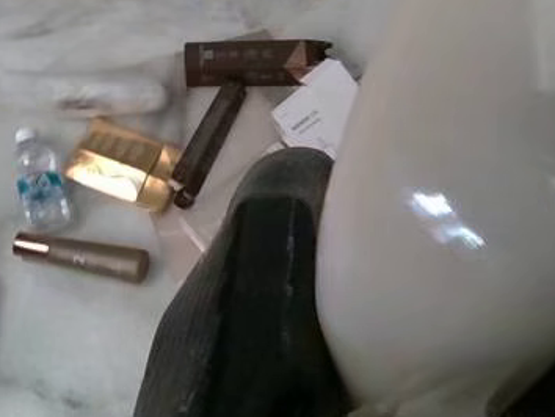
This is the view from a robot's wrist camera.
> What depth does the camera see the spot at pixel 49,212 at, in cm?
78.6 centimeters
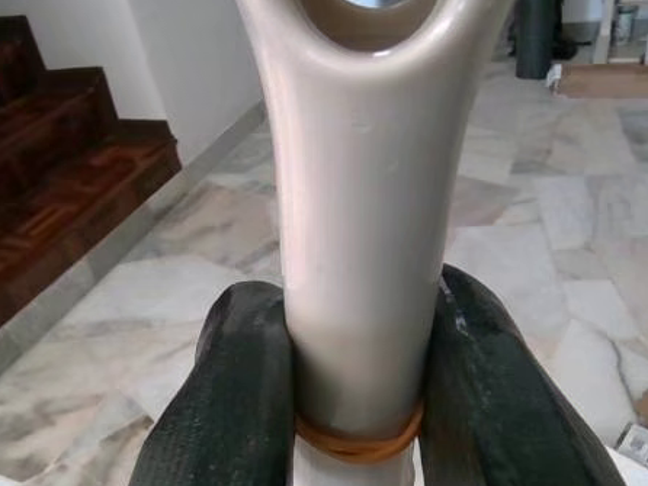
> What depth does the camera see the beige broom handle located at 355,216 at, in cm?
6.6 centimeters
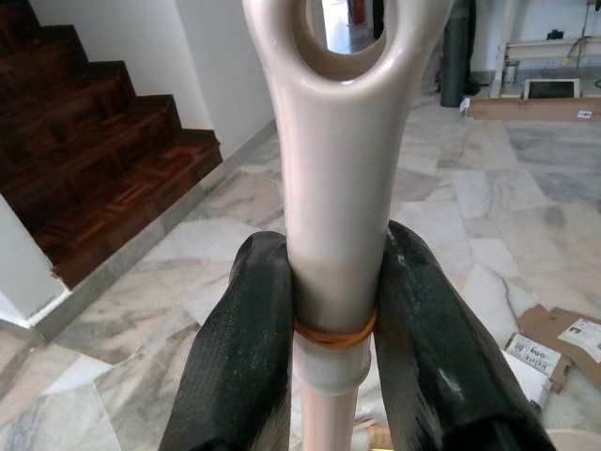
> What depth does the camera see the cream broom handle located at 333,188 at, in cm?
6.7 centimeters
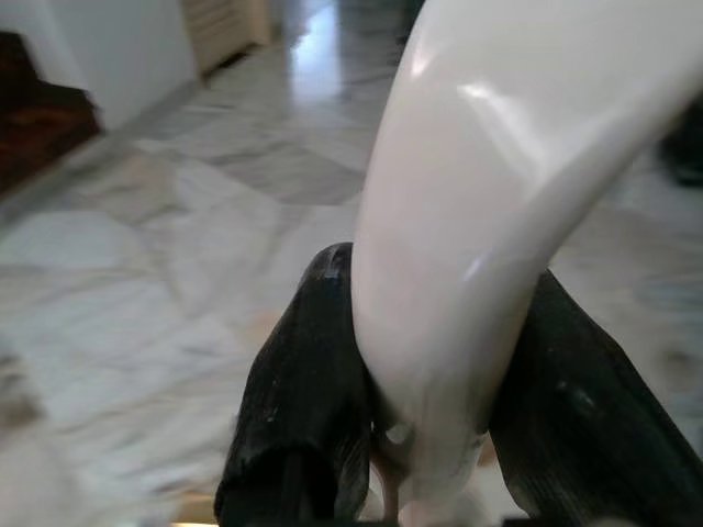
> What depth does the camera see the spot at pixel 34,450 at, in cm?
88.1 centimeters
